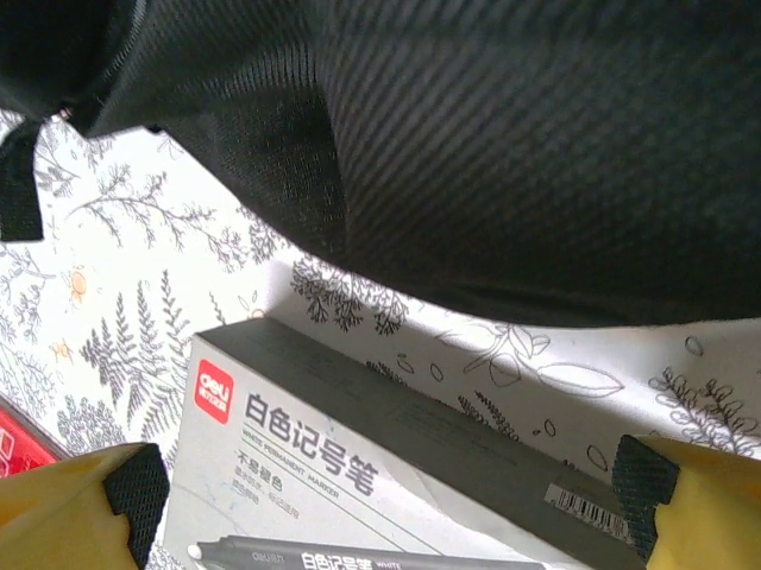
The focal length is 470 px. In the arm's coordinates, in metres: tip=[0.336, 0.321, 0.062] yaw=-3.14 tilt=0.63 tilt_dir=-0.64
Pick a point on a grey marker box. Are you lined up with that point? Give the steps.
Grey marker box: at (358, 464)
Spot straight below the gripper: (470, 395)
Gap right in the image ~ -0.017 m
Gap up in the image ~ -0.011 m
Image right, in the arm's axes = (cos(yaw), sin(yaw)) = (cos(-3.14), sin(-3.14)) = (-1.000, -0.002)
Image up, in the arm's axes = (-sin(yaw), cos(yaw)) = (0.002, -1.000)
Move = gap right * image right + gap up * image up = -0.017 * (-1.000, -0.002) + (-0.011) * (0.002, -1.000) = (0.017, 0.011) m
New position = tip + move = (0.336, 0.321) + (0.017, 0.011) = (0.353, 0.332) m
Length of the move = sqrt(0.017**2 + 0.011**2) = 0.02025 m
Lined up (within 0.02 m)? 0.02025 >= 0.02, so no
